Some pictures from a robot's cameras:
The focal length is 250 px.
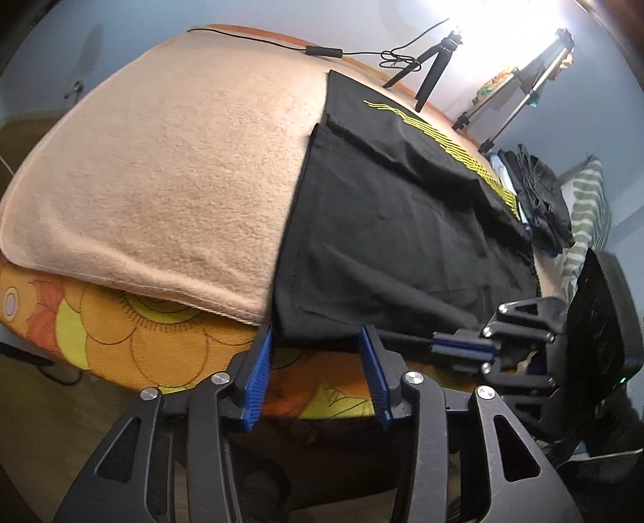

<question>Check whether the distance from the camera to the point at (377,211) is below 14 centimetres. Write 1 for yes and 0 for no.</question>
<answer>0</answer>
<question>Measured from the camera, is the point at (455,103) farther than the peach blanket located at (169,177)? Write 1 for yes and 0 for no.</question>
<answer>1</answer>
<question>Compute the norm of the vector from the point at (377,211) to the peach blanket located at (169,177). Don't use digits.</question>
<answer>sixteen centimetres</answer>
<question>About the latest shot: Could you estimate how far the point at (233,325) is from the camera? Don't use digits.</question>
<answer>thirteen centimetres</answer>
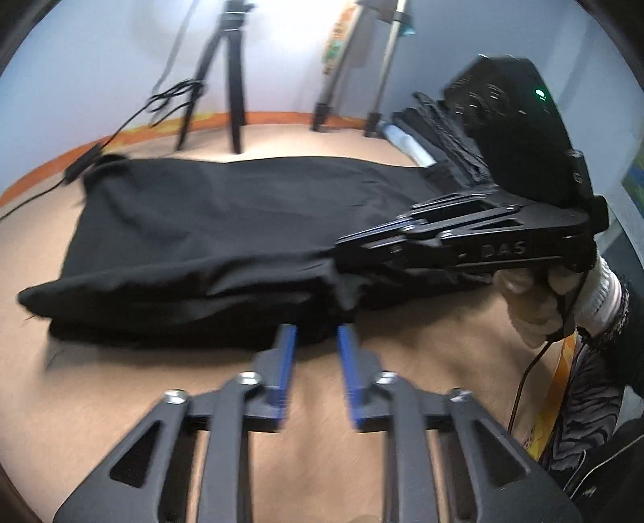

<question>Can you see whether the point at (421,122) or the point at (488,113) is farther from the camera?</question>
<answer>the point at (421,122)</answer>
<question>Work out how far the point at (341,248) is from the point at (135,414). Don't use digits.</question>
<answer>sixteen centimetres</answer>
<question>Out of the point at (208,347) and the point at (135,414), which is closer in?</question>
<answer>the point at (135,414)</answer>
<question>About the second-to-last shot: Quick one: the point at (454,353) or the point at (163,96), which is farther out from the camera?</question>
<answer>the point at (163,96)</answer>
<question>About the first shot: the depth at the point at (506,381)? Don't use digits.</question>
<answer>twelve centimetres</answer>
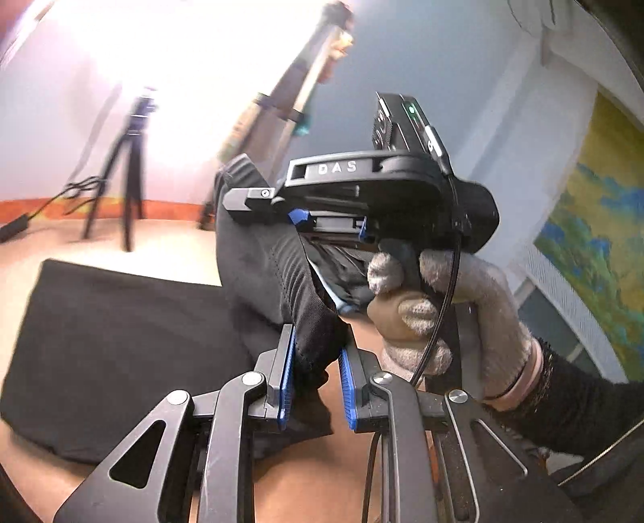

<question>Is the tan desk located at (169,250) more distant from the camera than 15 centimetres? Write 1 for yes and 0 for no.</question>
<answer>1</answer>
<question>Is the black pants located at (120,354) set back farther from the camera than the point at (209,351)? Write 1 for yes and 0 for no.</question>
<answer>0</answer>
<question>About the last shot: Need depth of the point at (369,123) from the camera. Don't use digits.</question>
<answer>sixty-one centimetres</answer>
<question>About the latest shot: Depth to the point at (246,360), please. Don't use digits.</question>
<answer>twenty-five centimetres</answer>
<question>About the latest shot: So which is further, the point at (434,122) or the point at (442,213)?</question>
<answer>the point at (434,122)</answer>
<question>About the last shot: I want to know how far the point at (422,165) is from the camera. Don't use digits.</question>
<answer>nine centimetres</answer>
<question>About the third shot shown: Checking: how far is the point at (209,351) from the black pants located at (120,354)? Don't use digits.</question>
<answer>ten centimetres</answer>
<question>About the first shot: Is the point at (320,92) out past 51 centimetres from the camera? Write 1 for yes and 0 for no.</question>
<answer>0</answer>
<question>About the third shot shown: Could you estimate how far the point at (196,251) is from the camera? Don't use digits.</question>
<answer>thirty-six centimetres</answer>
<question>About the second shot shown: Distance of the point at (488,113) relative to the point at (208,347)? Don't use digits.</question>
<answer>twenty-one centimetres</answer>
